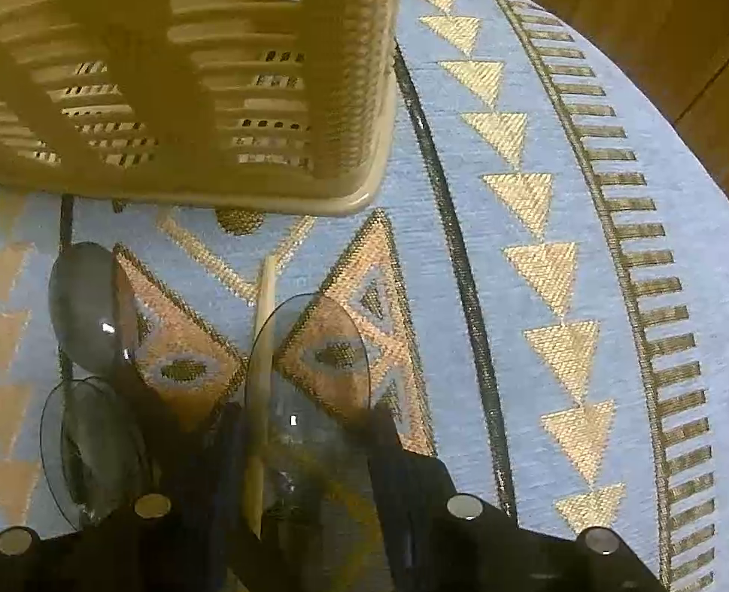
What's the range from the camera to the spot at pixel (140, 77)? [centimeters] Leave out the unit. 8.5
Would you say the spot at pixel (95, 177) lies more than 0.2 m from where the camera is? no
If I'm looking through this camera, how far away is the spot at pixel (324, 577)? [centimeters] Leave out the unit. 11.7
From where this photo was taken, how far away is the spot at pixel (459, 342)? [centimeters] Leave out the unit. 13.7
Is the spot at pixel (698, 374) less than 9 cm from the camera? no
